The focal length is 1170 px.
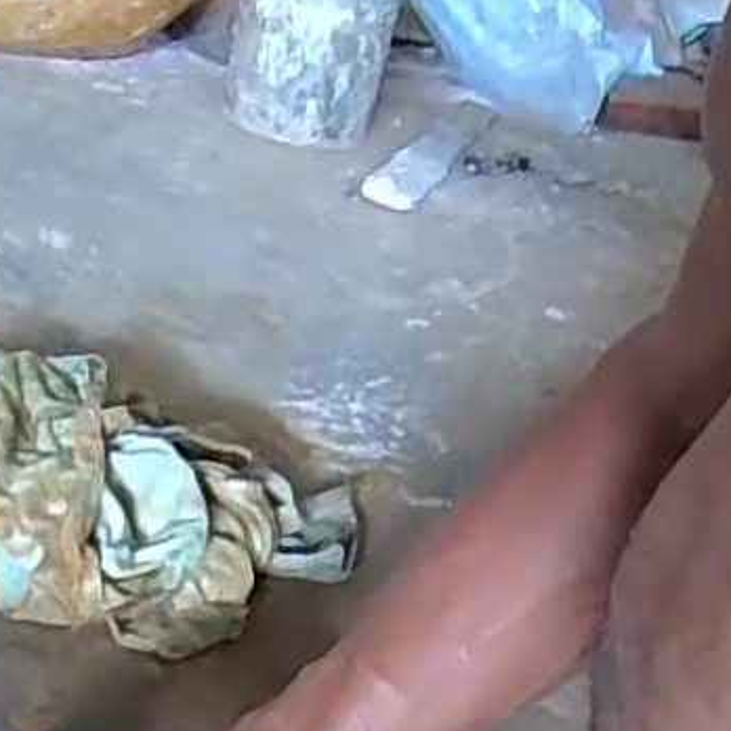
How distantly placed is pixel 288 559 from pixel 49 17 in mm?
783

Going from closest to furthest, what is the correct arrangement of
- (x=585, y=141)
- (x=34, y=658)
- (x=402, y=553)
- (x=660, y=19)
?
(x=34, y=658) → (x=402, y=553) → (x=585, y=141) → (x=660, y=19)

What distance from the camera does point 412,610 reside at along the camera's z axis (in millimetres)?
442

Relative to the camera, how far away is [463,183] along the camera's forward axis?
4.174ft

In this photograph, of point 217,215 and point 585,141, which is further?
point 585,141

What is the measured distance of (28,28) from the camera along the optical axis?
123.0 centimetres

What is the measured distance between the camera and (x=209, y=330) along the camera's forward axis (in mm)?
916

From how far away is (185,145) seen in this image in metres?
1.21

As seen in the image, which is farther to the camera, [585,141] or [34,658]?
[585,141]

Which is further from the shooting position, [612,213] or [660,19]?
[660,19]

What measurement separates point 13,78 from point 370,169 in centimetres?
40.0

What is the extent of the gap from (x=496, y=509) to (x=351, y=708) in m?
0.09

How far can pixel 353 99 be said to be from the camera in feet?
4.09

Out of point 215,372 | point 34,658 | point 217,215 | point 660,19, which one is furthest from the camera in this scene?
point 660,19

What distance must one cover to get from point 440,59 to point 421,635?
1244 mm

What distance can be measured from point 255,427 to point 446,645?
1.262 ft

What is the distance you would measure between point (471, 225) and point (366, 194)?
112 mm

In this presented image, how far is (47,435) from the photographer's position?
0.67 meters

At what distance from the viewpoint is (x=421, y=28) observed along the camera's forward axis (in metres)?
1.54

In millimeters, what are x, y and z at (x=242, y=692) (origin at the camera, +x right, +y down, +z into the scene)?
(-65, 172, 624)

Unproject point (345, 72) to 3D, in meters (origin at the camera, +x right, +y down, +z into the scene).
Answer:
(-0.021, -0.306, 1.215)

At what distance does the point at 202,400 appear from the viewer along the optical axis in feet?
2.69

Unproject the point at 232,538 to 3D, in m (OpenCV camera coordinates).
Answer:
(-0.075, 0.097, 0.659)
